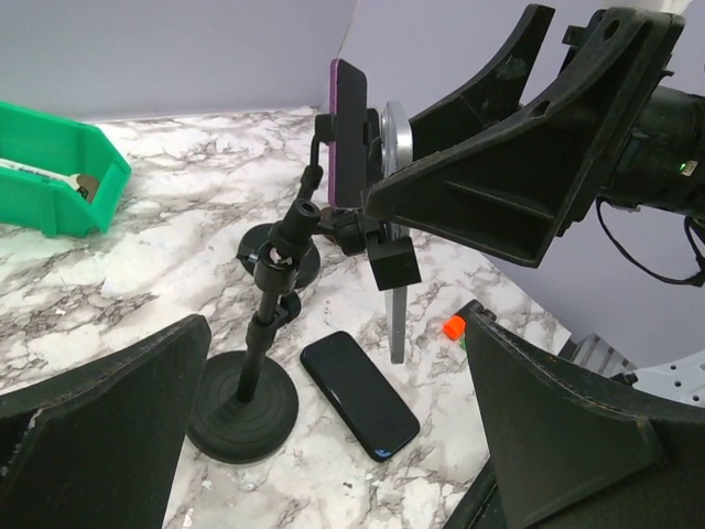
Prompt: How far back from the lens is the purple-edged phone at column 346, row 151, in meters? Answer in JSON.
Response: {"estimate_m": 0.445}

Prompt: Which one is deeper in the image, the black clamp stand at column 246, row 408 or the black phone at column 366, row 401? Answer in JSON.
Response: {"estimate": "black phone"}

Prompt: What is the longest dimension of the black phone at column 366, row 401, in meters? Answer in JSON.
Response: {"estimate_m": 0.148}

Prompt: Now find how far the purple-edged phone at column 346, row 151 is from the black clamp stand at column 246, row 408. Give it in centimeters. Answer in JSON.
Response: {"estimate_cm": 27.4}

